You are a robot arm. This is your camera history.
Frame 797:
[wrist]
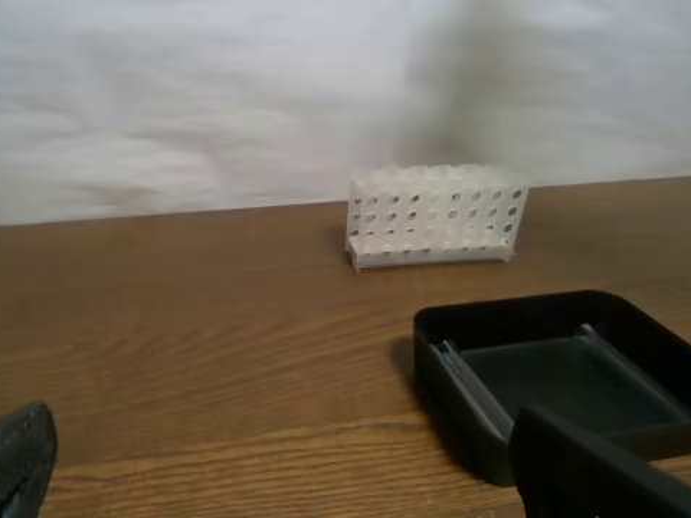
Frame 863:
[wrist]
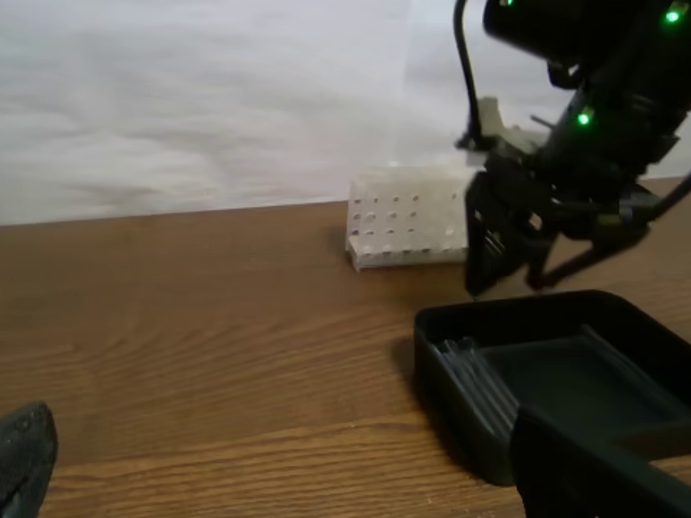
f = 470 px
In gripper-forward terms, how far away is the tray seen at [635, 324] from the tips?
roughly 23.6 cm

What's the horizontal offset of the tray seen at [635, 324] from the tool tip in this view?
26.9 cm right

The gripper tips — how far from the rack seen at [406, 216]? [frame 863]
roughly 41.3 cm

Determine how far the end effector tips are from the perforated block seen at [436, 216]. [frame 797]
roughly 42.9 cm

